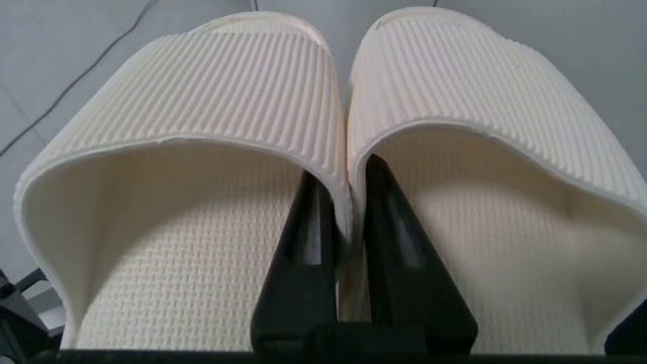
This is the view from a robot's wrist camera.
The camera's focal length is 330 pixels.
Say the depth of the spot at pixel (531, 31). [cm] roughly 43.7 centimetres
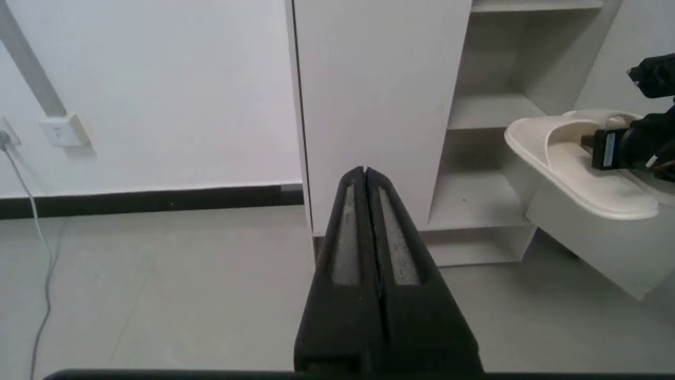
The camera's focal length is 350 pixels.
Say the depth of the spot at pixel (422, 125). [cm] roughly 59.2 centimetres
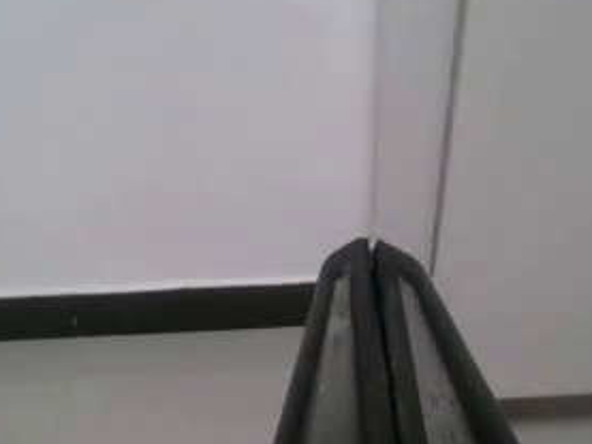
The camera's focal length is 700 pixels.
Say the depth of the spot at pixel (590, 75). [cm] roughly 49.5 centimetres
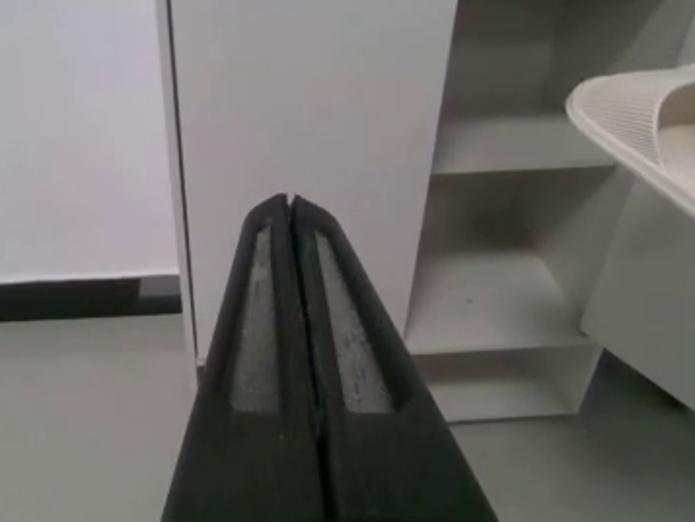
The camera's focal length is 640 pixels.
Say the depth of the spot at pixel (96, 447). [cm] roughly 80.3 centimetres
